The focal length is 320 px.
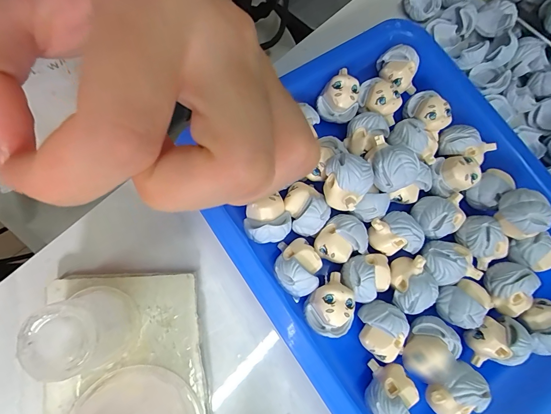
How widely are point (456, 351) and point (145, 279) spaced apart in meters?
0.16

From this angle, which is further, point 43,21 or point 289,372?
point 289,372

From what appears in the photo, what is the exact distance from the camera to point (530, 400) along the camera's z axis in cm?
16.0

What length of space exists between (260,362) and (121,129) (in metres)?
0.14

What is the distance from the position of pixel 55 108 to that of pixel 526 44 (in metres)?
0.32

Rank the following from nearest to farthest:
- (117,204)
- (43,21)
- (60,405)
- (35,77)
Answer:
(43,21) < (60,405) < (117,204) < (35,77)

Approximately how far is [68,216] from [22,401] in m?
0.17

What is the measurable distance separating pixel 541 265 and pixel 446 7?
0.18 m

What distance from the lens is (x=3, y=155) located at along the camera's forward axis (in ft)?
0.27

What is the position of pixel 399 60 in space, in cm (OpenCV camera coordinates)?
(7.4, -8.8, 19.2)

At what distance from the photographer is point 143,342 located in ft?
0.51

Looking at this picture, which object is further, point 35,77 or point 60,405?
point 35,77

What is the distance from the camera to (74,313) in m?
0.12

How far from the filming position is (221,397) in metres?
0.16

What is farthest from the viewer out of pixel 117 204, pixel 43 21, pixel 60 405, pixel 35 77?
pixel 35 77

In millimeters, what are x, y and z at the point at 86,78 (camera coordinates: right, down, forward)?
(-38, -25, 63)

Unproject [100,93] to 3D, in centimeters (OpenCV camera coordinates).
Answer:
(-3.4, -2.2, 6.3)

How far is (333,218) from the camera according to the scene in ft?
0.55

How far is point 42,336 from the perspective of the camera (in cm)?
11.9

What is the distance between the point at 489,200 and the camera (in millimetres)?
179

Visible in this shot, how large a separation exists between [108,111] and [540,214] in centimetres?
19.1

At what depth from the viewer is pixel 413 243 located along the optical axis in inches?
6.51

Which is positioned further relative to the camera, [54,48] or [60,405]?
[60,405]
